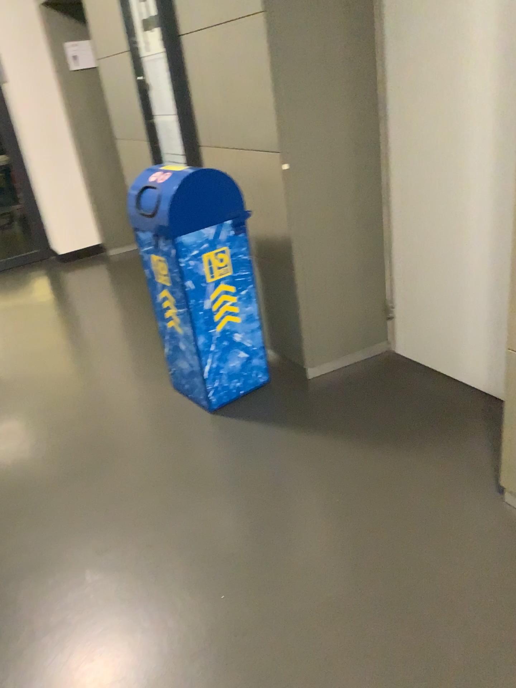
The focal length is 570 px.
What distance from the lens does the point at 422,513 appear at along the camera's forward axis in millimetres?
1920

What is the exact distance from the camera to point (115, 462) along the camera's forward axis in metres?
2.43

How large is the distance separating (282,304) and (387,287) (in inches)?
20.7

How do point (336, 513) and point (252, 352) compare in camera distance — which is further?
point (252, 352)

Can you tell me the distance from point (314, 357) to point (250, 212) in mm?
764

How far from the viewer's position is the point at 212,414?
2.67m

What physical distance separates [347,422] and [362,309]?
61cm

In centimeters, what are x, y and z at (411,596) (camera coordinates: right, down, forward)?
(44, 74, 163)

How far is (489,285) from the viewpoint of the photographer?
228 centimetres

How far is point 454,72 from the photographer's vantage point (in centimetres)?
210

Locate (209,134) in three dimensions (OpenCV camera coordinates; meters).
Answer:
(-0.24, -1.02, 2.88)

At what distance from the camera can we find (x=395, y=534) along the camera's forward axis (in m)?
1.85

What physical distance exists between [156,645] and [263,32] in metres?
2.15

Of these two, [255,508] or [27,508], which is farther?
[27,508]

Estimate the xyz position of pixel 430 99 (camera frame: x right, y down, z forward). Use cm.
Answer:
(68, -93, 224)

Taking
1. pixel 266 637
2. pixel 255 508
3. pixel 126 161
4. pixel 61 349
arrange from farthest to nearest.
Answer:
pixel 126 161, pixel 61 349, pixel 255 508, pixel 266 637

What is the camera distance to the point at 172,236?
7.66 ft

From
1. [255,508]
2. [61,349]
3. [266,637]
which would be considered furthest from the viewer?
[61,349]

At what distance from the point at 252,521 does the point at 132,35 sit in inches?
118

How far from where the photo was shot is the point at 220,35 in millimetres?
2510

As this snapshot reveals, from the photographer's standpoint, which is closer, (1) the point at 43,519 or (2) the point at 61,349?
(1) the point at 43,519

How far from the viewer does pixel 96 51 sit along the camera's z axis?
3746 mm

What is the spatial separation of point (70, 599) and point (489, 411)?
68.6 inches
